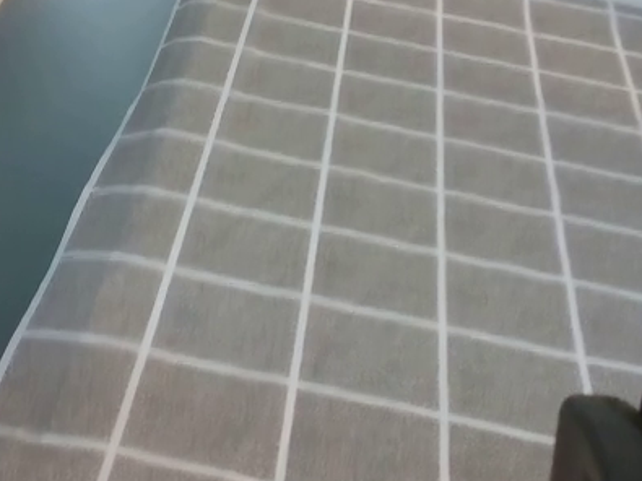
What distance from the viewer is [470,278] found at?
0.382m

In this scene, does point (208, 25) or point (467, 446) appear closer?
point (467, 446)

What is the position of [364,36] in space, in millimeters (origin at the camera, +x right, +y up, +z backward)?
(22, 105, -505)

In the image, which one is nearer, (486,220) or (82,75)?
(486,220)

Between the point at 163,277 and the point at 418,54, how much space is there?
8.49 inches

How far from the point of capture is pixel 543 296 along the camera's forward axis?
0.383 meters

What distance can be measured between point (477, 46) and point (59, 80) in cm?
27.5

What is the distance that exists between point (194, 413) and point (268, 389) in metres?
0.027

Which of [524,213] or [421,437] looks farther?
[524,213]

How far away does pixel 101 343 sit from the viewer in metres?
0.320

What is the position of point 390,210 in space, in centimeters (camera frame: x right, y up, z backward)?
(2.9, 1.2, -40.4)

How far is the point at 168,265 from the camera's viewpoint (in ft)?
1.162

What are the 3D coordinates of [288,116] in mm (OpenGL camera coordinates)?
(-15, 56, -440)

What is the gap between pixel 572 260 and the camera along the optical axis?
403 millimetres

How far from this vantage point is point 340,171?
41.7 centimetres

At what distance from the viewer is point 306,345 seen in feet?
1.111

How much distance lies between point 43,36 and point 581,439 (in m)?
0.563

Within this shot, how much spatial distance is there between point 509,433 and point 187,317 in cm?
11.3

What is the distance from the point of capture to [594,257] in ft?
1.336

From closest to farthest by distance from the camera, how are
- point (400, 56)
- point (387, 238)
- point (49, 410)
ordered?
1. point (49, 410)
2. point (387, 238)
3. point (400, 56)

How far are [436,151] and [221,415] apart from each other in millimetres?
183

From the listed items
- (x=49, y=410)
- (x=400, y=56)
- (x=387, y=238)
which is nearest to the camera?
(x=49, y=410)

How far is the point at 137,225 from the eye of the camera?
36.7 centimetres
